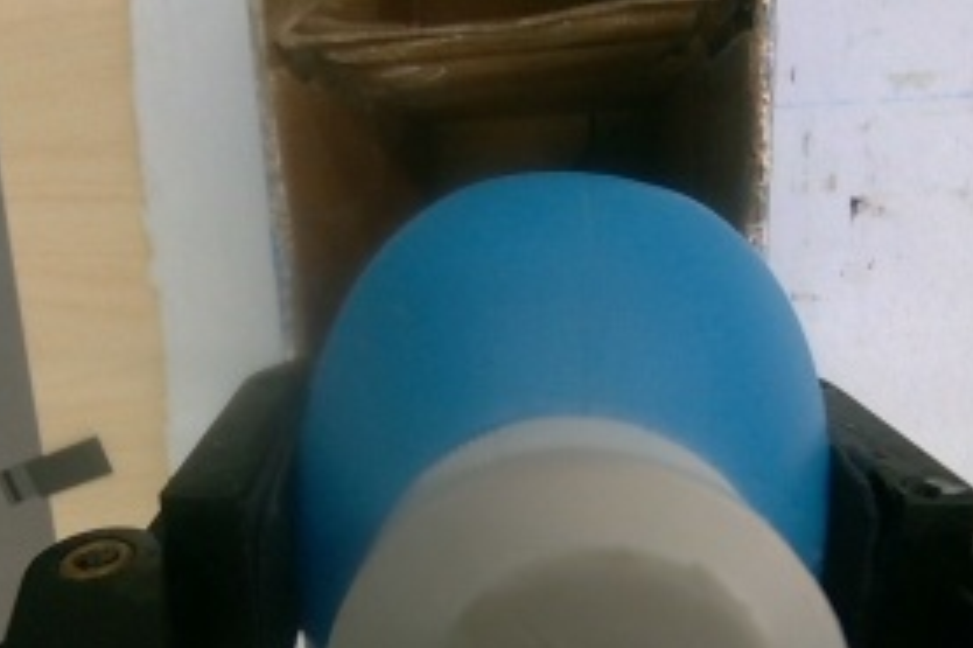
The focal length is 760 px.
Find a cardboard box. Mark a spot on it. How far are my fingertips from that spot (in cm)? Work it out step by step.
Where the fingertips would meet: pixel (521, 405), depth ~ 11.2 cm
Cardboard box: pixel (474, 57), depth ~ 19.3 cm
Ahead = object depth - fingertip depth = 19.3 - 11.2 = 8.1 cm
Right of the fingertips ~ -0.4 cm
Down from the fingertips ~ -8.4 cm
Straight-line distance = sqrt(ahead**2 + right**2 + down**2) = sqrt(8.1**2 + (-0.4)**2 + (-8.4)**2) = 11.7 cm
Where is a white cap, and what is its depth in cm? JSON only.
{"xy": [589, 632], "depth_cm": 5.6}
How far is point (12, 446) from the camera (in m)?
1.037
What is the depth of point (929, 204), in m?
0.296
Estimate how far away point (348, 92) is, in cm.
20.2
